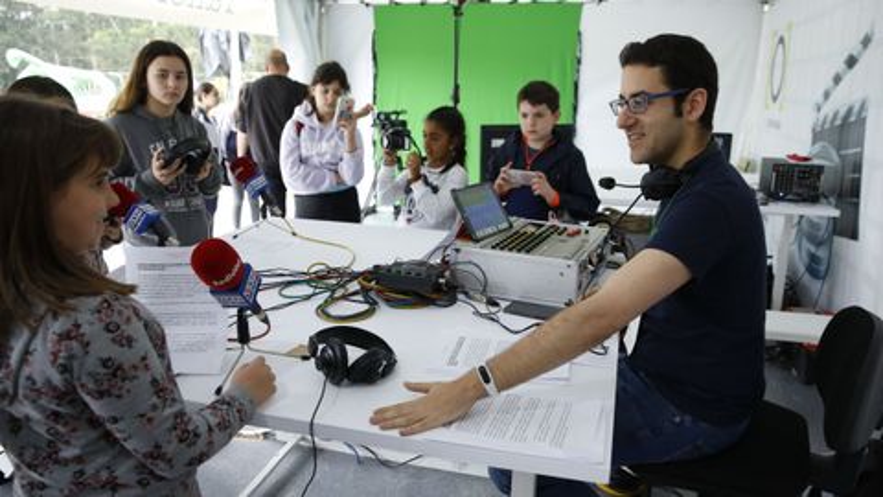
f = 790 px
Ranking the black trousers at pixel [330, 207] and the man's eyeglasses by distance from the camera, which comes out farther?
The black trousers

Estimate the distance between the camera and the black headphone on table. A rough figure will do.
~1.5 meters

